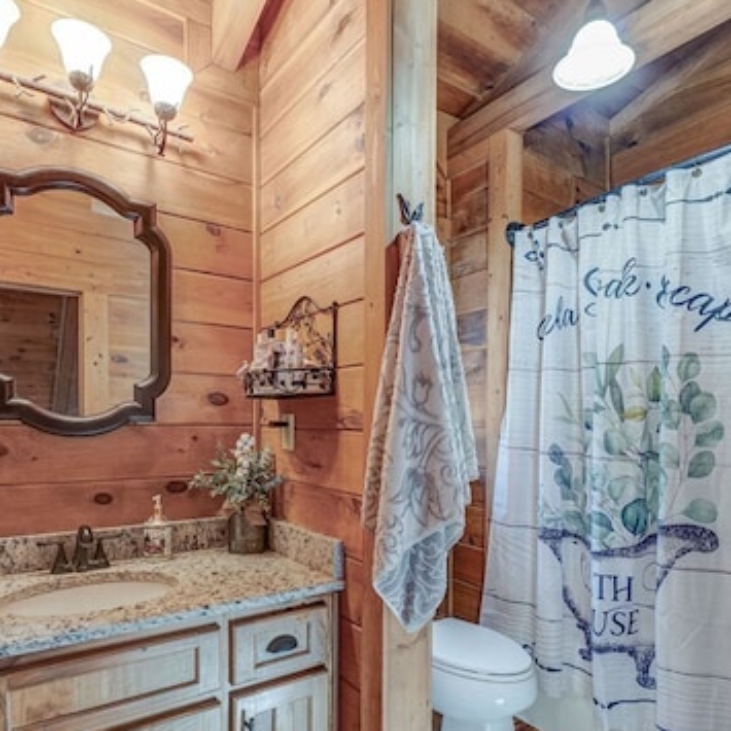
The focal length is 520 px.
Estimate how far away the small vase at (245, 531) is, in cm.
174.7
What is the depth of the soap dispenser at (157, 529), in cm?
169.8
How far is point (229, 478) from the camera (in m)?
1.736
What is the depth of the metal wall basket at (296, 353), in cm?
155.1
